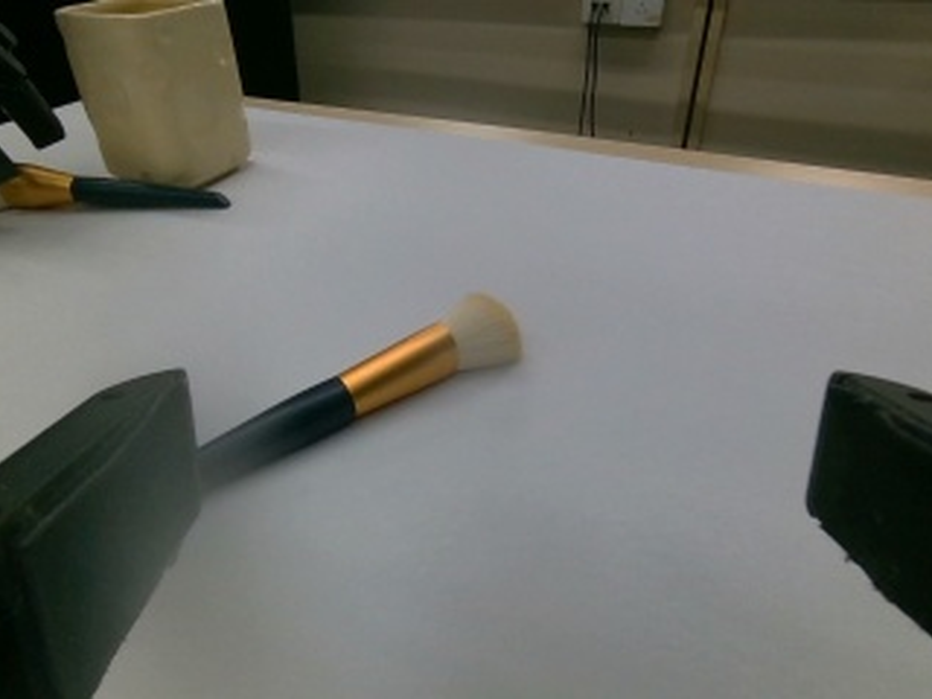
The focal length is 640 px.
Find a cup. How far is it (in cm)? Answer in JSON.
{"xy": [152, 50], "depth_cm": 36.8}
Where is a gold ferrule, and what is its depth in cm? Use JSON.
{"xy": [417, 362], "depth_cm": 23.7}
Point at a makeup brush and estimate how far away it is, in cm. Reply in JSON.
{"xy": [470, 342], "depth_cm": 24.6}
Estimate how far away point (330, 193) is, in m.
0.41
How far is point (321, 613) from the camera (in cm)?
17.1
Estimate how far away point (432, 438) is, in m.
0.22
